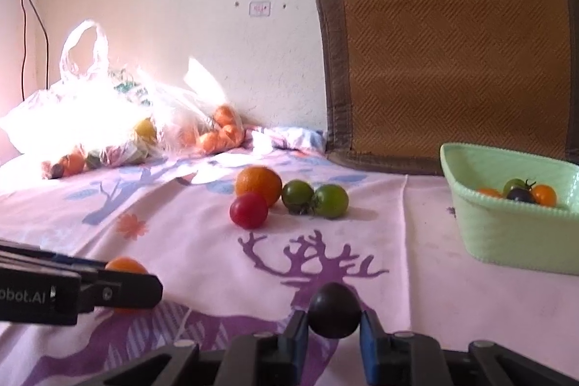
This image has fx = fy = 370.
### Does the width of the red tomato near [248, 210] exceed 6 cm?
Nope

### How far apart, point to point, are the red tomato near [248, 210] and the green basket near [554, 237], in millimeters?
About 222 mm.

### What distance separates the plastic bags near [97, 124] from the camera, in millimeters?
The camera is 437 mm from the plastic bags near [97, 124].

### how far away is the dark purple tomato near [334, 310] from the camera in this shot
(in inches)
It's 5.2 in away.

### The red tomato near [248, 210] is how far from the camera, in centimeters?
It's about 27.3 cm away.

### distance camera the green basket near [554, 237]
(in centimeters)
21.1 cm or so.

